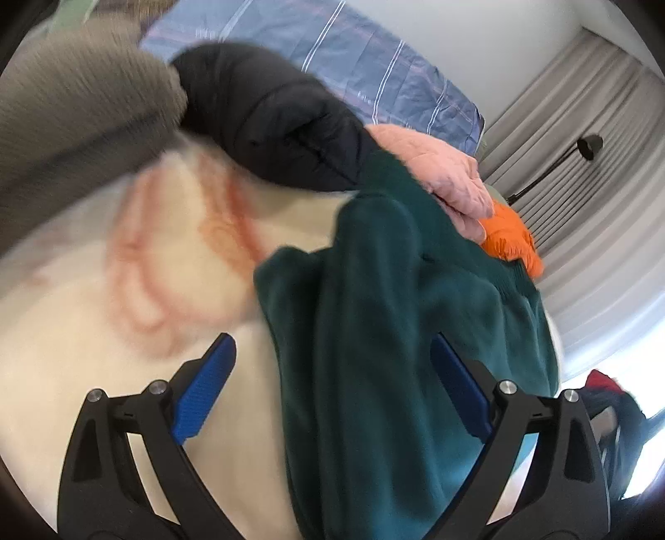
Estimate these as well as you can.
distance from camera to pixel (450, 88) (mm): 913
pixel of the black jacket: (274, 125)
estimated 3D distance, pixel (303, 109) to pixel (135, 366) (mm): 196
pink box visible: nope
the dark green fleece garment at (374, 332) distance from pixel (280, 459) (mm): 84
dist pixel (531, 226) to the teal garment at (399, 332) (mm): 1478
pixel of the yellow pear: not in frame
